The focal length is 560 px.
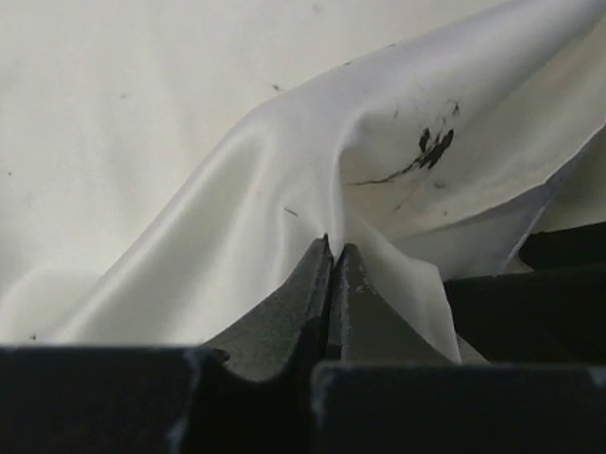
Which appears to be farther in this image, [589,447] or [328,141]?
[328,141]

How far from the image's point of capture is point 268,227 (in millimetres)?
160

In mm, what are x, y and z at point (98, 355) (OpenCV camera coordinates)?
(-12, 8, 36)

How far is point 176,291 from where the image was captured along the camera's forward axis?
7.65 inches

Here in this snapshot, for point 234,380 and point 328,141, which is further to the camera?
point 328,141

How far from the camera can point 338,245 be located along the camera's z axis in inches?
5.44

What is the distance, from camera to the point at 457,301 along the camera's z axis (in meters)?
0.197

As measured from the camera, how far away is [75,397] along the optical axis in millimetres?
35

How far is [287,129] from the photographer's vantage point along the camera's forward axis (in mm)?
158

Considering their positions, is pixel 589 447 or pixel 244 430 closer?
pixel 589 447

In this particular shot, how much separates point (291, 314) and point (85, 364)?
0.061 metres

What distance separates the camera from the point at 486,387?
0.033 metres

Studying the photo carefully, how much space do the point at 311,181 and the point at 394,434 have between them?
0.405 ft

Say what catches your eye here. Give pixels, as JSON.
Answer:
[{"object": "pillowcase", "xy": [377, 169]}]

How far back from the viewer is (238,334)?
0.088 m

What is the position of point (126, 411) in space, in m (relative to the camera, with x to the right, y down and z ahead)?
(-0.010, 0.010, 0.034)

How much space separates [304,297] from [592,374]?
73 millimetres
